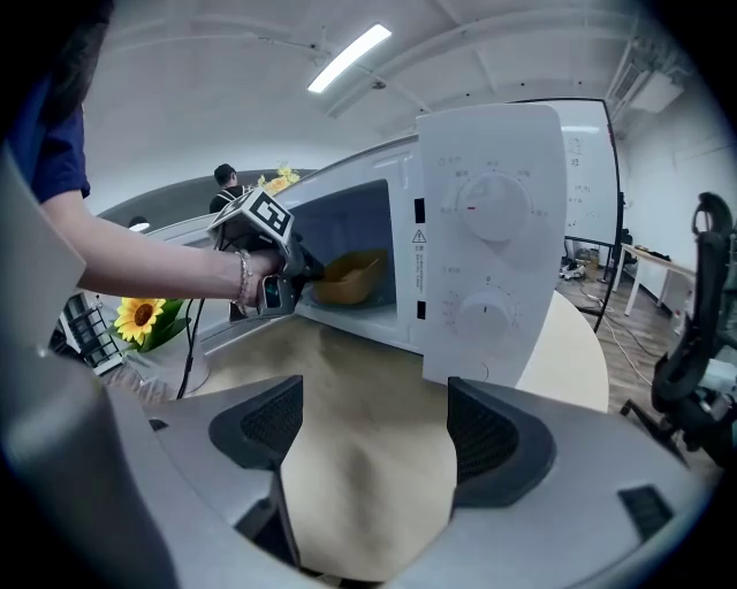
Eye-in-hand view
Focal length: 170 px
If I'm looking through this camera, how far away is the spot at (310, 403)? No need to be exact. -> Looks like 7 inches.
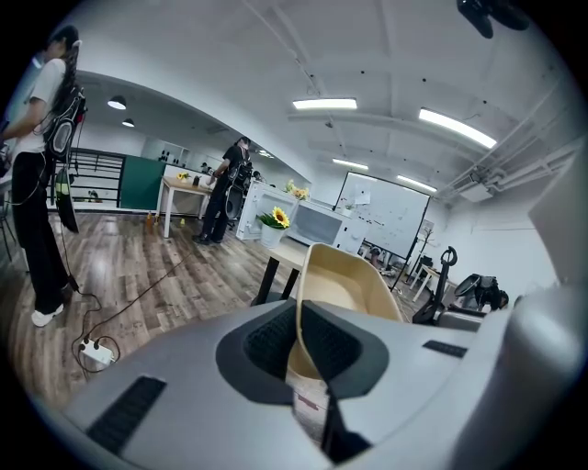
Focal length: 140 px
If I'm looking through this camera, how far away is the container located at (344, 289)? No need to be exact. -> Looks like 7 inches.
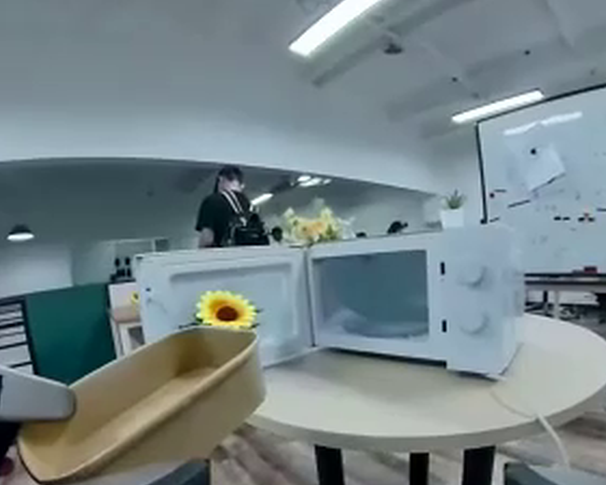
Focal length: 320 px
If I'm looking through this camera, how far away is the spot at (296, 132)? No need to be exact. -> Looks like 157 inches.
